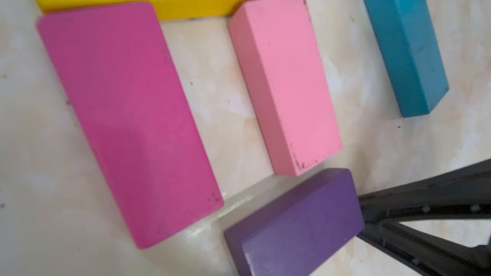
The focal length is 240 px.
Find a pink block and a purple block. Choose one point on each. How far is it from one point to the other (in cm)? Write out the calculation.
Pink block: at (106, 46), depth ≈ 6.1 cm
Purple block: at (287, 238), depth ≈ 8.7 cm
Offset in the image plane ≈ 7.3 cm
Depth offset = 8.7 - 6.1 = 2.6 cm
Straight-line distance = √(offset in the image plane² + depth offset²) = √(7.3² + 2.6²) = 7.7 cm
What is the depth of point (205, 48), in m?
0.09
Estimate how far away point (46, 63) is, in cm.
6.6
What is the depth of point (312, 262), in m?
0.09
